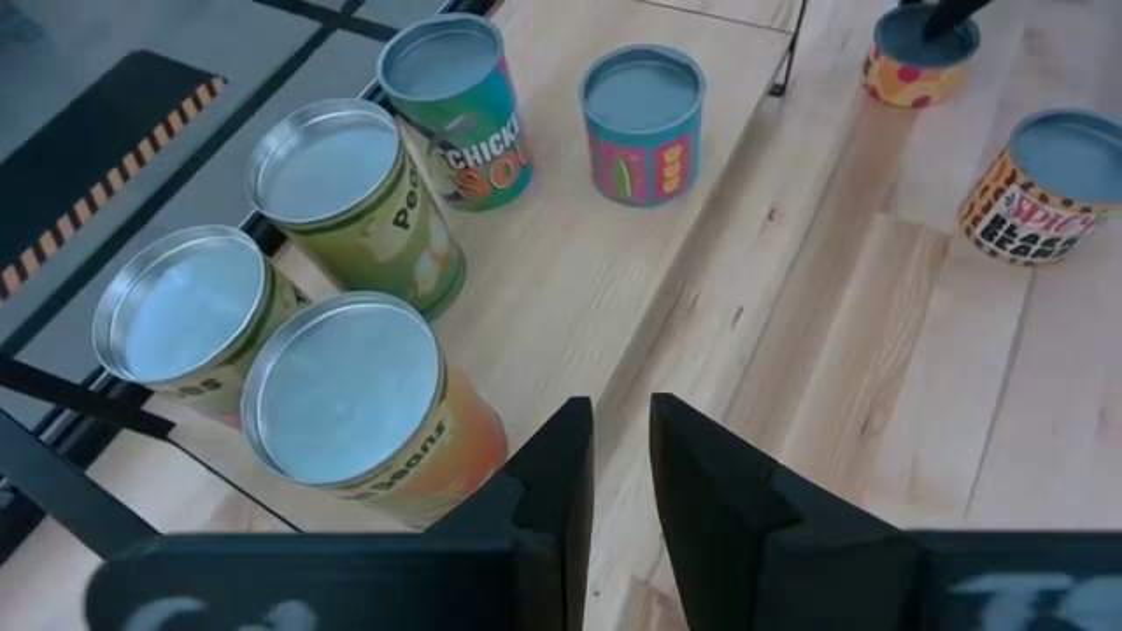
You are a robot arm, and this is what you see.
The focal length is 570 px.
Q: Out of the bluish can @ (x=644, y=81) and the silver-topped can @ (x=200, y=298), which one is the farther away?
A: bluish can
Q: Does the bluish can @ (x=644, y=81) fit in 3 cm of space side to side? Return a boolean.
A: False
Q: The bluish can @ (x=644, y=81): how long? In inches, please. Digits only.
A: 3.3
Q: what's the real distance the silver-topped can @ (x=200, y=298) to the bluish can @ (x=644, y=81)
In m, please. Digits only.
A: 0.232
